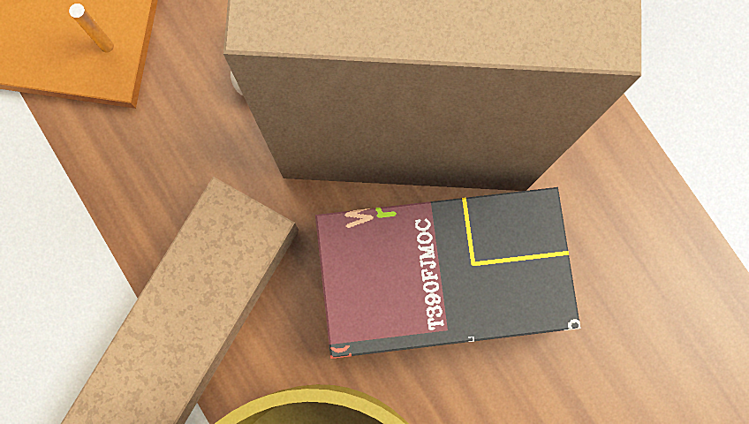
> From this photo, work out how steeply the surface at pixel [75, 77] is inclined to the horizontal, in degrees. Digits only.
0
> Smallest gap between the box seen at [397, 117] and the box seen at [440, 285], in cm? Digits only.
0.6
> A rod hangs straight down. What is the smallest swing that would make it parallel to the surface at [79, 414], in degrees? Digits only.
90
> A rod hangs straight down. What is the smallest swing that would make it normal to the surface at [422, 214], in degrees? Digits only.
0
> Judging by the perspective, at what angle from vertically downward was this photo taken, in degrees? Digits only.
10
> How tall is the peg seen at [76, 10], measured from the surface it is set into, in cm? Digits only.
3.8
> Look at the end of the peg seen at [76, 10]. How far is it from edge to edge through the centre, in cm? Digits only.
0.6
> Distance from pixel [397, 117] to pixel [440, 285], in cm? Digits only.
8.5
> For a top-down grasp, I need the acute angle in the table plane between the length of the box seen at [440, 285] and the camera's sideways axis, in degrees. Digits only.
7
